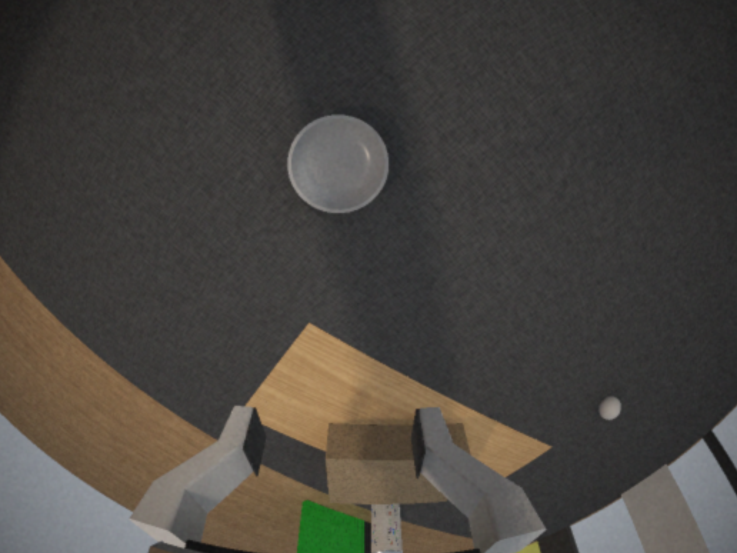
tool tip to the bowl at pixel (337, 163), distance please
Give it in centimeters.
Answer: The distance separating the bowl from the fingertips is 21.5 cm.
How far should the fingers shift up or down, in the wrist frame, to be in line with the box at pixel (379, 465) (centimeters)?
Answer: The end-effector-frame vertical offset from the gripper line to the box comes out to 28.9 cm down.
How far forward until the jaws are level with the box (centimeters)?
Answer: The box lies ahead of the gripper tips, along the gripper axis, by 14.7 cm.
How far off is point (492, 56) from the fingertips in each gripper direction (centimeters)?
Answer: Relative to the gripper's fingertips, point (492, 56) is positioned 12.3 cm right, 16.8 cm up and 20.6 cm forward.
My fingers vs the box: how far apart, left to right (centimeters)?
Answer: The side-to-side move that centers the gripper on the box is 3.2 cm right.
